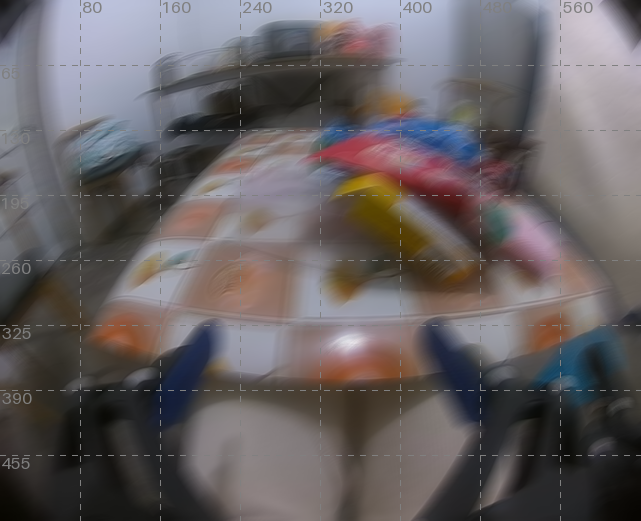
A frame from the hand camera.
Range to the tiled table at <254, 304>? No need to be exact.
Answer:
20cm.
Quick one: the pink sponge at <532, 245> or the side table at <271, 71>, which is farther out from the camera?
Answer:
The side table.
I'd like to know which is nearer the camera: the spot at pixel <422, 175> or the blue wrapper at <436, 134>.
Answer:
The spot at pixel <422, 175>.
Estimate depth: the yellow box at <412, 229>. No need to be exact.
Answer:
19cm.
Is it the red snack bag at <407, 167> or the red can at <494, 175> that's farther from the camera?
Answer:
The red can.
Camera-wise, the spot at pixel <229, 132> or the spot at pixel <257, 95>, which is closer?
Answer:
The spot at pixel <229, 132>.
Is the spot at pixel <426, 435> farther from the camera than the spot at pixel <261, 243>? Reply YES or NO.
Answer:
NO.
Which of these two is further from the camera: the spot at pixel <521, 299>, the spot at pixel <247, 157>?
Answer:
The spot at pixel <247, 157>.
